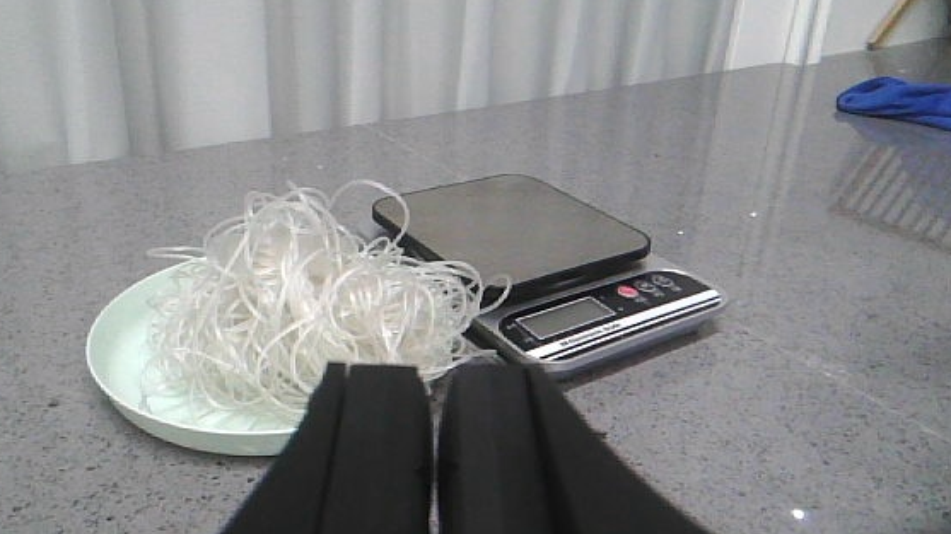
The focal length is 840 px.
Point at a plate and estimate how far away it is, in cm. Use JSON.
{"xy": [118, 354], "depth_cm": 42.6}
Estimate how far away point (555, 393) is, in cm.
10.5
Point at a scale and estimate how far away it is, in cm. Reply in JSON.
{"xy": [593, 299], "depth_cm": 47.0}
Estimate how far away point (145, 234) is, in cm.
58.5
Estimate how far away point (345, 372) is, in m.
0.110
